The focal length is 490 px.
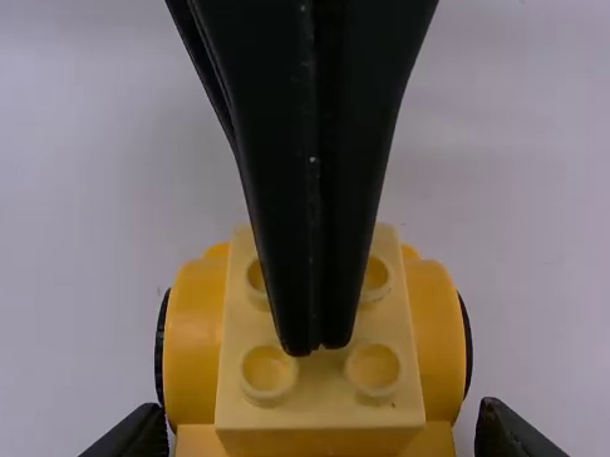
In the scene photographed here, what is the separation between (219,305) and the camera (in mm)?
86

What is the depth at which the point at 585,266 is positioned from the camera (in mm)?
132

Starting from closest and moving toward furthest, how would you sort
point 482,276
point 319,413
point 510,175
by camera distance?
point 319,413 → point 482,276 → point 510,175

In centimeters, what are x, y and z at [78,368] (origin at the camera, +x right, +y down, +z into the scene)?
(-5.2, 3.2, 11.3)

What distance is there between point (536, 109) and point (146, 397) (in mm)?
153

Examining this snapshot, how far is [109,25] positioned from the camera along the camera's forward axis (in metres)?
0.19

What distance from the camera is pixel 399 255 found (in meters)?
0.08

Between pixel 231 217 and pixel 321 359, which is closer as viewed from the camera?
pixel 321 359

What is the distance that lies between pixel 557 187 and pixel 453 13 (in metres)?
0.10

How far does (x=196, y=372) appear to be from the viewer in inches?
3.25

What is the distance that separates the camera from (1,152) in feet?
0.50

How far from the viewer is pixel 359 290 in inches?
2.60

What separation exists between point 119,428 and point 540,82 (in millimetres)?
176

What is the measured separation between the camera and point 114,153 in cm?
15.3

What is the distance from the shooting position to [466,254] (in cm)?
13.3

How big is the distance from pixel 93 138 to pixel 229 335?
0.11 meters

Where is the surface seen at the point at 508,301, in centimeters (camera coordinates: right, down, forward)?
(5.3, 1.9, 12.5)

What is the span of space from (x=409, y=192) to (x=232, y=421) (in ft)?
0.31

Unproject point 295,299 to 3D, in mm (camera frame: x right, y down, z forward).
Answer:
(-1, 9, 64)

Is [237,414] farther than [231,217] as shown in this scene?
No

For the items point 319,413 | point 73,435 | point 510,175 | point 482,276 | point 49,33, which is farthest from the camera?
point 49,33

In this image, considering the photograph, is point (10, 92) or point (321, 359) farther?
point (10, 92)

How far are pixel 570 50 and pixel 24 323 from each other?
0.681ft
